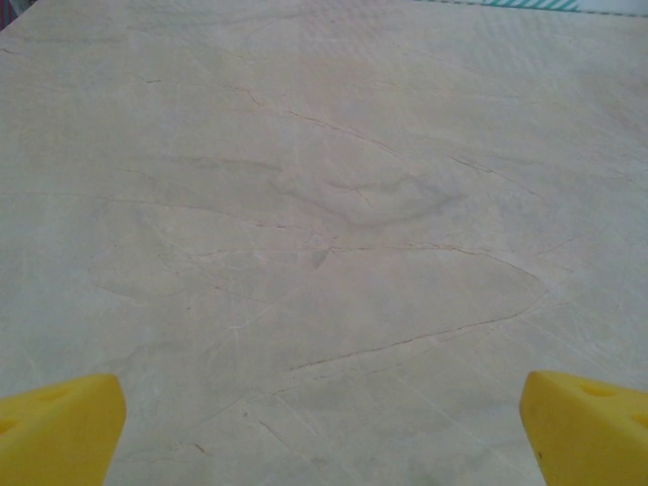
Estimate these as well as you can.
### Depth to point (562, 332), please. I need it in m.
0.162

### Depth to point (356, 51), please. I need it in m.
0.290

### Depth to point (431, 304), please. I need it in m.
0.167

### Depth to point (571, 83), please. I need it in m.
0.275

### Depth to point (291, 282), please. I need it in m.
0.170

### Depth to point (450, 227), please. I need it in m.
0.192

